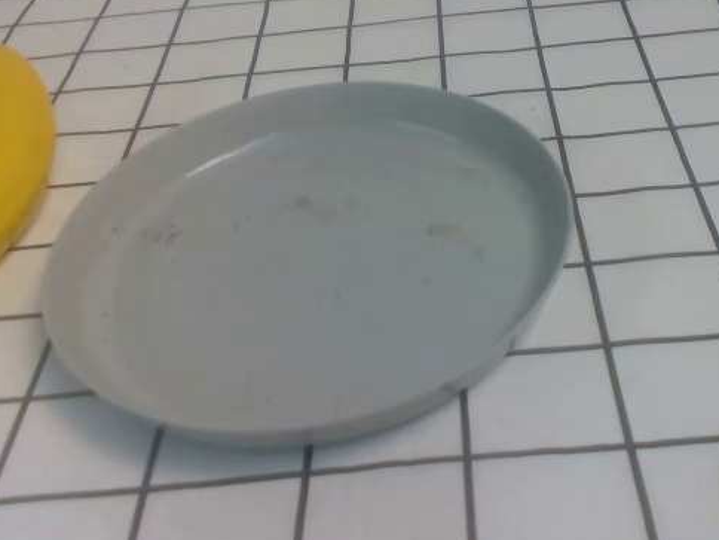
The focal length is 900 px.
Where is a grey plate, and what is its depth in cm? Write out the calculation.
Position in the image: (312, 258)
Endpoints: (43, 310), (570, 222)
Size in pixels = sqrt((570 - 43)^2 + (310 - 222)^2) = 534 px
Physical size ≈ 18.3 cm
Depth = focal length * physical size / size in pixels = 900 * 18.3 / 534 = 30.8 cm
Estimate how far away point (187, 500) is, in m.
0.27
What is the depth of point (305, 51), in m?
0.46
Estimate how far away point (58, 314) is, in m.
0.31
